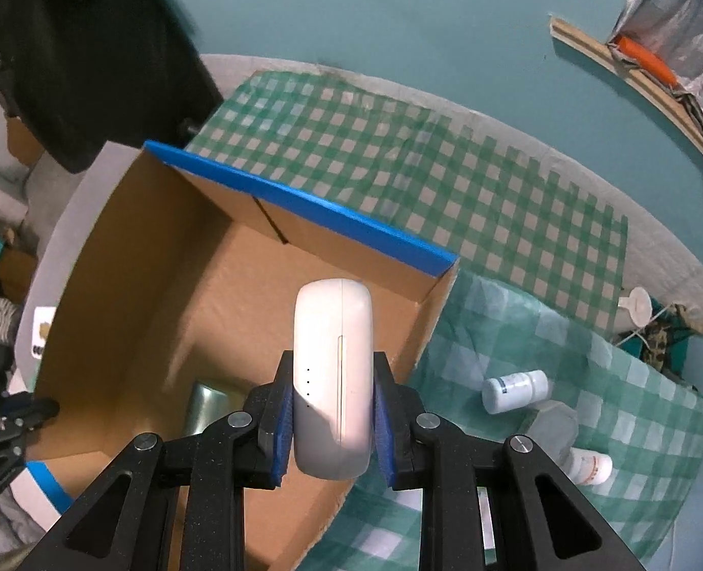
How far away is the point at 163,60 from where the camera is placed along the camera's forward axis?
661 mm

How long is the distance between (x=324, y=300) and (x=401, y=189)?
0.560 metres

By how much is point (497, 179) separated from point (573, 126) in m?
0.228

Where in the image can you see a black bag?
(93, 51)

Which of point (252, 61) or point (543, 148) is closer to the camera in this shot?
point (543, 148)

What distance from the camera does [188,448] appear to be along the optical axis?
66mm

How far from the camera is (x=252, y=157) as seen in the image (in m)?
0.701

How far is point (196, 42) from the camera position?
70.4 centimetres

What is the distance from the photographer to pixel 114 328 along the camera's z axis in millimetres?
212

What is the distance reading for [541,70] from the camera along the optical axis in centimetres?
41.0

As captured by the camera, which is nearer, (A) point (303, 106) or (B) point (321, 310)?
(B) point (321, 310)

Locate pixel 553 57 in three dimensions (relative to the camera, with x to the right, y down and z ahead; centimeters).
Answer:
(37.9, -41.2, 36.5)

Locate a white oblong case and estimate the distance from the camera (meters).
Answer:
(334,376), 0.097 meters

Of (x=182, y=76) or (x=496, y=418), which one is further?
(x=182, y=76)

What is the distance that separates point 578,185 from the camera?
1.931 feet

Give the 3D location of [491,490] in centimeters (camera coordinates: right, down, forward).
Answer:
(3.8, 5.4, 6.4)

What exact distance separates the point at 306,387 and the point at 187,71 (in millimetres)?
1153

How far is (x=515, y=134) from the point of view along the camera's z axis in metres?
0.600

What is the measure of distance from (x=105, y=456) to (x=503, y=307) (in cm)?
42.1
